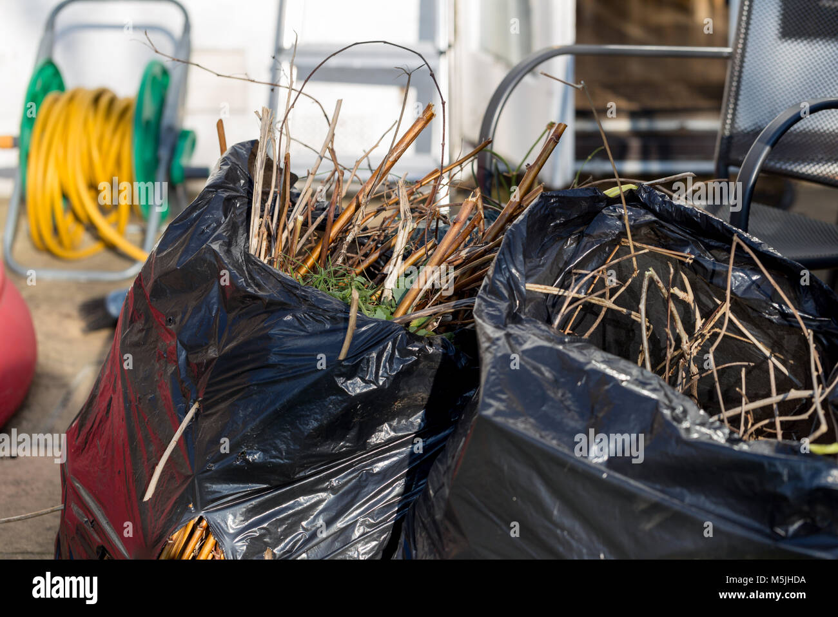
Quick check: the black plastic bag at (254, 407) wider than 2 ft? Yes or no? Answer: no
How far apart, point to point, are the yellow garden hose at (80, 170) and the black plastic bag at (254, 407) (feet)? Roughly is fine. Answer: 5 ft
need width of the bundle of dry twigs at (385, 229)
Report lengths in feet. Roughly is fine. Answer: 1 ft
Who is nearer to the camera, the yellow garden hose at (80, 170) or the black plastic bag at (254, 407)? Answer: the black plastic bag
Does the yellow garden hose at (80, 170) fit in 1.5 ft of space side to side? Yes or no? Answer: yes
